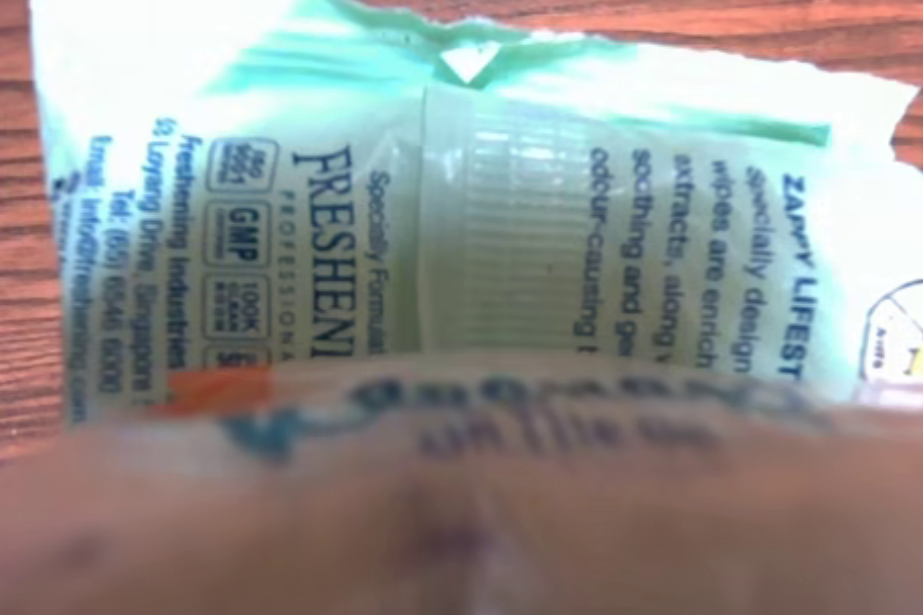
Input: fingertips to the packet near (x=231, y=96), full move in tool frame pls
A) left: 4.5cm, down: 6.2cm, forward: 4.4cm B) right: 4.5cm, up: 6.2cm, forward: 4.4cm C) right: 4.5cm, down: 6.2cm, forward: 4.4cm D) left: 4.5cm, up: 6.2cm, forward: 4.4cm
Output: D)
